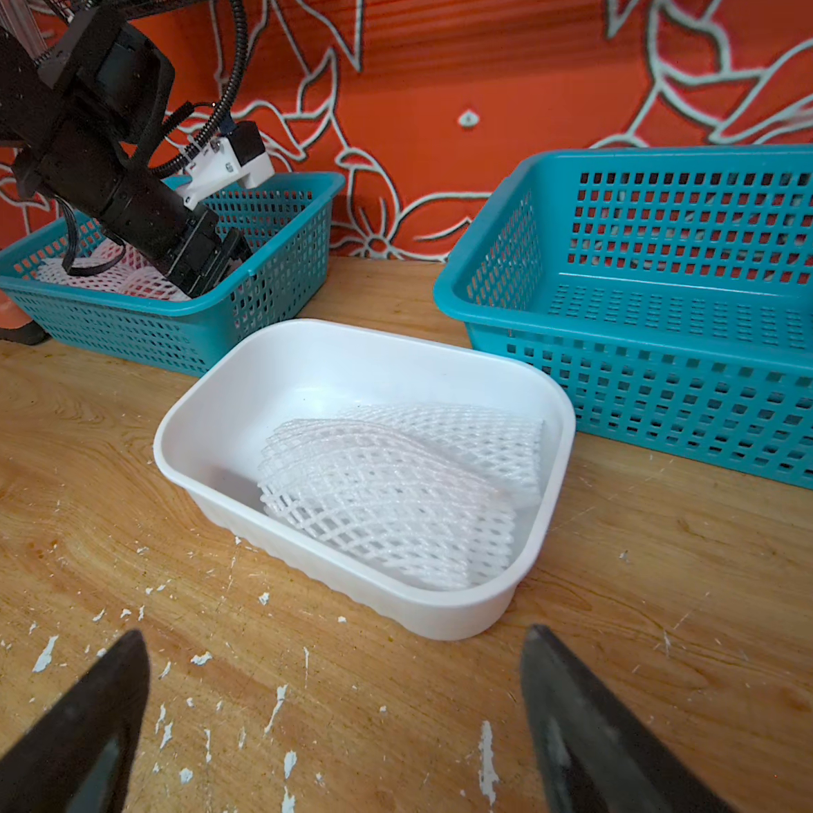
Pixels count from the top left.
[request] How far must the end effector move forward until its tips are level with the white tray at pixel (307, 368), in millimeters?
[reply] 305 mm
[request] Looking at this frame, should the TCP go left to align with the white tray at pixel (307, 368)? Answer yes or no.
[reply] Yes
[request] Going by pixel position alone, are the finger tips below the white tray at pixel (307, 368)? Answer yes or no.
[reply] Yes
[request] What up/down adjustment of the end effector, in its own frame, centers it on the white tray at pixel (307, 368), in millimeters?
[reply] Down 78 mm
